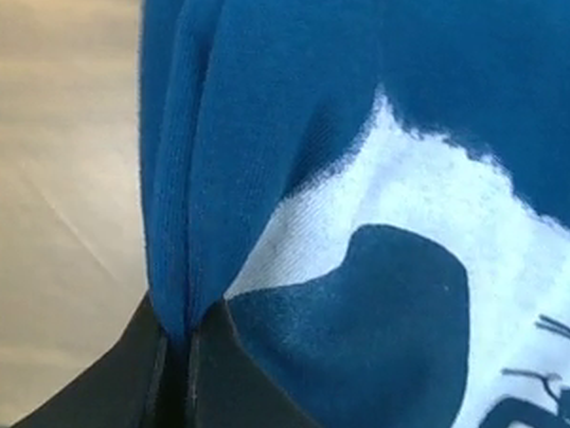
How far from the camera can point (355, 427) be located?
0.596 feet

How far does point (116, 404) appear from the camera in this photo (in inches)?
3.33

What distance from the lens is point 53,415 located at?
0.266 ft

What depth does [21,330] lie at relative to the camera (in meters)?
0.21

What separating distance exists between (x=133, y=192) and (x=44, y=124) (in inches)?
1.29

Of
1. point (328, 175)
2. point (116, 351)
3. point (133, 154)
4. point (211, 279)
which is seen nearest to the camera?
point (116, 351)

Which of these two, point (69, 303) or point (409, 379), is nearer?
point (409, 379)

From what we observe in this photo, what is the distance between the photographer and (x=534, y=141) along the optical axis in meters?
0.19

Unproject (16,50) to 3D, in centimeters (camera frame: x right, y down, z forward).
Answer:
(-7.7, -4.7, 20.7)

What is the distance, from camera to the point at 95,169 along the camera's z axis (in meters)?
0.21

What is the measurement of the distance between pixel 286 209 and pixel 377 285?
3.0 cm

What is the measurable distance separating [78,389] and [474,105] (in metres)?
0.13

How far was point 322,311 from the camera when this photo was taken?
185 millimetres

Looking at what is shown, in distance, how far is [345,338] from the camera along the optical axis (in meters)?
0.18

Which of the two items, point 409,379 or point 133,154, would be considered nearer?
point 409,379

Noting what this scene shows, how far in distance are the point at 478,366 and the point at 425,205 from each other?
1.67 inches

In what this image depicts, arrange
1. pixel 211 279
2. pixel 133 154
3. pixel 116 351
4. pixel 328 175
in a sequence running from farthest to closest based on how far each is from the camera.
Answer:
1. pixel 133 154
2. pixel 328 175
3. pixel 211 279
4. pixel 116 351

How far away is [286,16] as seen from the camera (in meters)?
0.17

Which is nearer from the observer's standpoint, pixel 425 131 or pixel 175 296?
pixel 175 296

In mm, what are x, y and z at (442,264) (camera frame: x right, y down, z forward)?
(39, 13, 191)

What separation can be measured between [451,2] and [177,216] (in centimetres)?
9.9

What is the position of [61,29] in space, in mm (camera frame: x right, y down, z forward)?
(-64, -52, 206)

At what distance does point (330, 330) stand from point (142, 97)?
0.264 ft
